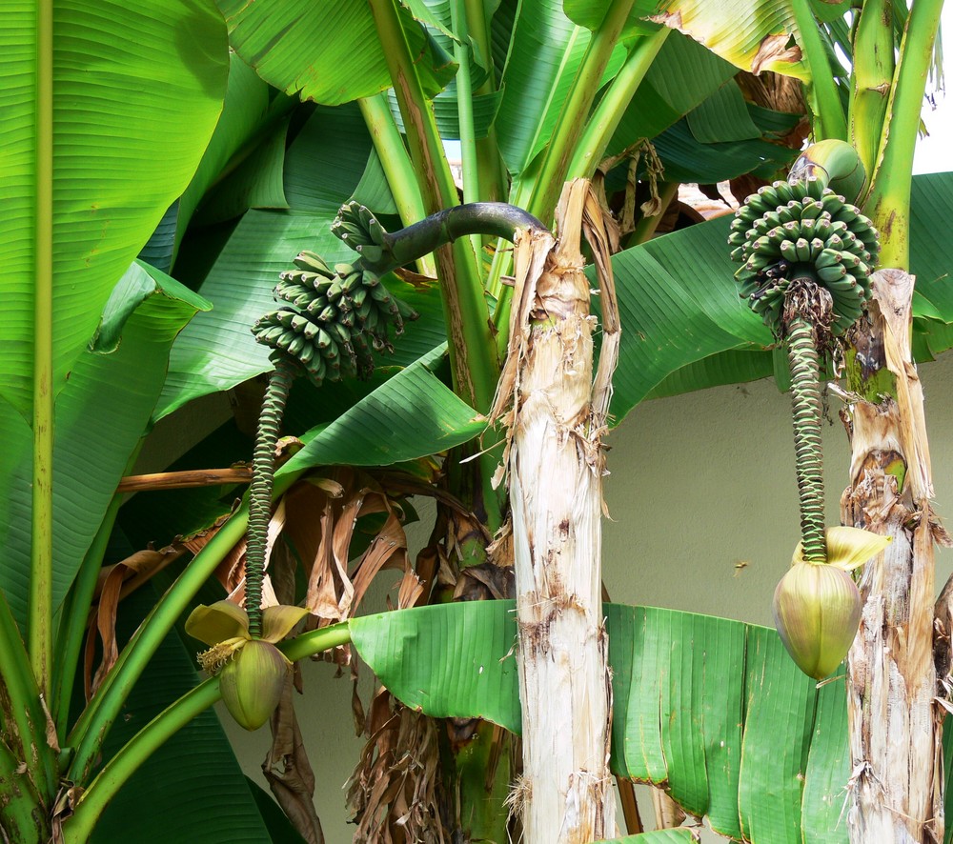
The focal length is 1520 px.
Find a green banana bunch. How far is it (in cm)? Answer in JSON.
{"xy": [332, 317], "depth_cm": 298.1}
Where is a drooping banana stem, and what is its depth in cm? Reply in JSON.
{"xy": [265, 486], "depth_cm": 277.2}
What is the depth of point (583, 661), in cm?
298.3
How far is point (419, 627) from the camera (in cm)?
316.4
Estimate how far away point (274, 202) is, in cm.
408.9
